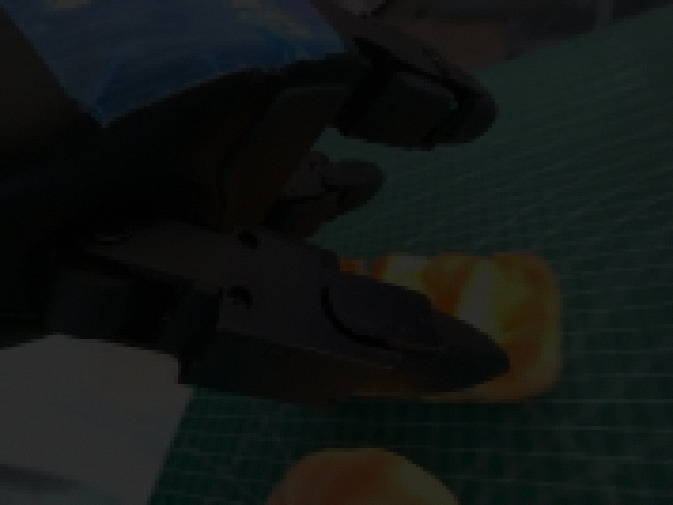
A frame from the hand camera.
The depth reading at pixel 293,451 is 0.189 m.
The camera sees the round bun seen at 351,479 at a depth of 0.124 m.
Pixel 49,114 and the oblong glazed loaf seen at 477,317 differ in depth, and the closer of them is pixel 49,114.
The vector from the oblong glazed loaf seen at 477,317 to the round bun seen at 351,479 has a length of 0.074 m.
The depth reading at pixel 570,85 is 0.270 m.
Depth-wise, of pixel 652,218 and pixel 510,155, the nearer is pixel 652,218.
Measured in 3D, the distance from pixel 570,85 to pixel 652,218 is 0.129 m.
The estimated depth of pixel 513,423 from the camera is 0.155 m.
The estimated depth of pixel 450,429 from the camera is 0.164 m.
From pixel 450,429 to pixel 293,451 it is 0.073 m.
